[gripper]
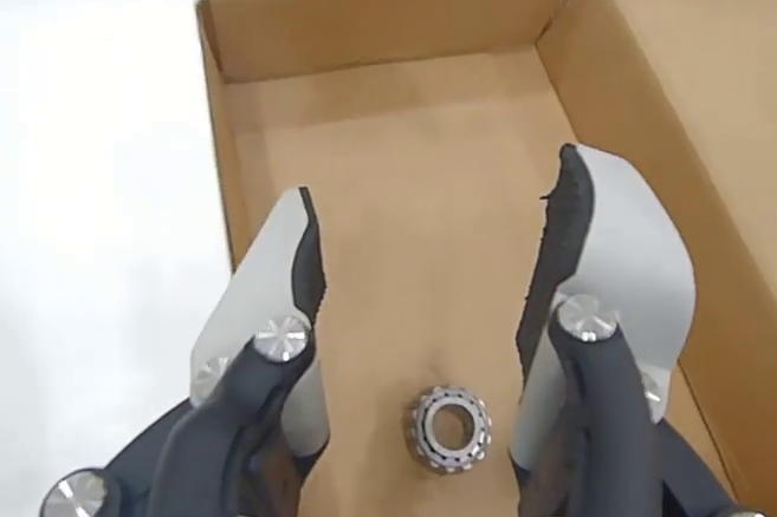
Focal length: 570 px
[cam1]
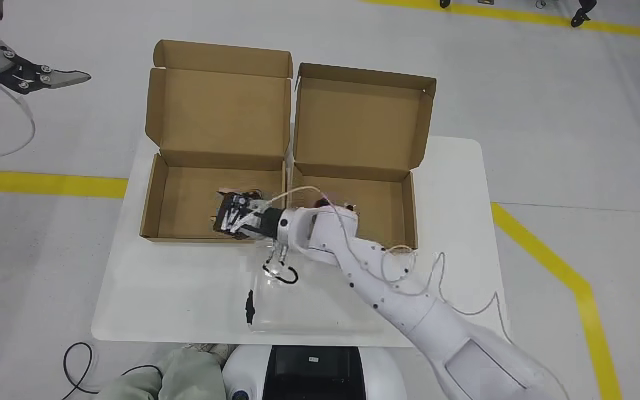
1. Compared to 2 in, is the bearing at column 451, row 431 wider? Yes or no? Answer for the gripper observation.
No.
